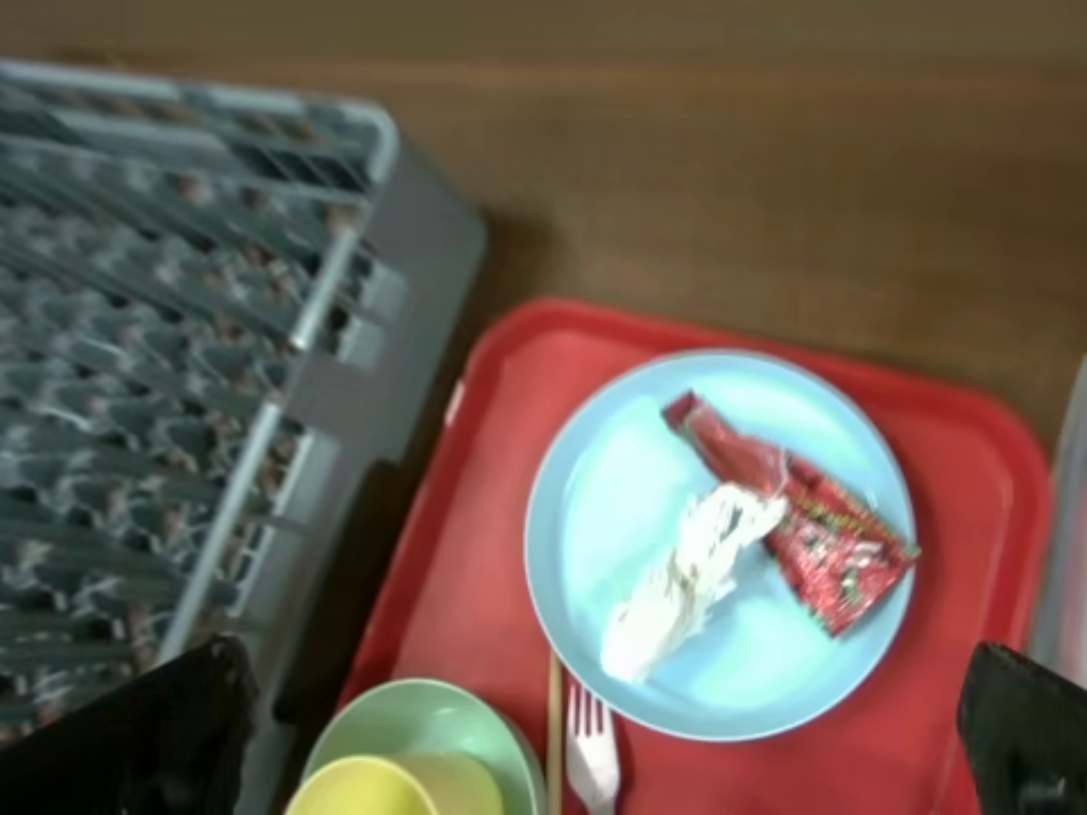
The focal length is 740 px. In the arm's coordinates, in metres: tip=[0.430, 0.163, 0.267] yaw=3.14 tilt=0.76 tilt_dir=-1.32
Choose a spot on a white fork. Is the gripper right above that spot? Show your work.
White fork: pixel (592, 721)
Where the gripper would land: (737, 645)
Offset right in the picture ≈ -0.070 m
Offset up in the picture ≈ -0.035 m
Picture right, in the arm's axes = (cos(yaw), sin(yaw)) = (cos(3.14), sin(3.14)) = (-1.000, 0.002)
Picture up, in the arm's axes = (-sin(yaw), cos(yaw)) = (-0.002, -1.000)
Move = offset right * picture right + offset up * picture up = -0.070 * (-1.000, 0.002) + (-0.035) * (-0.002, -1.000) = (0.070, 0.035) m
Goal = tip + move = (0.430, 0.163) + (0.070, 0.035) = (0.500, 0.198) m
Length of the move = sqrt(0.070^2 + 0.035^2) = 0.078 m
Lined up (within 0.02 m)? 0.078 >= 0.02, so no
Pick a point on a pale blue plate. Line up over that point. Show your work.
Pale blue plate: pixel (762, 671)
Where the gripper would land: (737, 645)
Offset right in the picture ≈ 0.011 m
Offset up in the picture ≈ -0.011 m
Picture right, in the arm's axes = (cos(yaw), sin(yaw)) = (cos(3.14), sin(3.14)) = (-1.000, 0.002)
Picture up, in the arm's axes = (-sin(yaw), cos(yaw)) = (-0.002, -1.000)
Move = offset right * picture right + offset up * picture up = 0.011 * (-1.000, 0.002) + (-0.011) * (-0.002, -1.000) = (-0.011, 0.011) m
Goal = tip + move = (0.430, 0.163) + (-0.011, 0.011) = (0.419, 0.174) m
Length of the move = sqrt((-0.011)^2 + 0.011^2) = 0.016 m
Lined up already (within 0.02 m)? 0.016 < 0.02, so yes
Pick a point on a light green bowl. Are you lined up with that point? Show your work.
Light green bowl: pixel (415, 716)
Where the gripper would land: (737, 645)
Offset right in the picture ≈ -0.157 m
Offset up in the picture ≈ -0.035 m
Picture right, in the arm's axes = (cos(yaw), sin(yaw)) = (cos(3.14), sin(3.14)) = (-1.000, 0.002)
Picture up, in the arm's axes = (-sin(yaw), cos(yaw)) = (-0.002, -1.000)
Move = offset right * picture right + offset up * picture up = -0.157 * (-1.000, 0.002) + (-0.035) * (-0.002, -1.000) = (0.157, 0.035) m
Goal = tip + move = (0.430, 0.163) + (0.157, 0.035) = (0.587, 0.198) m
Length of the move = sqrt(0.157^2 + 0.035^2) = 0.161 m
Lined up (within 0.02 m)? 0.161 >= 0.02, so no
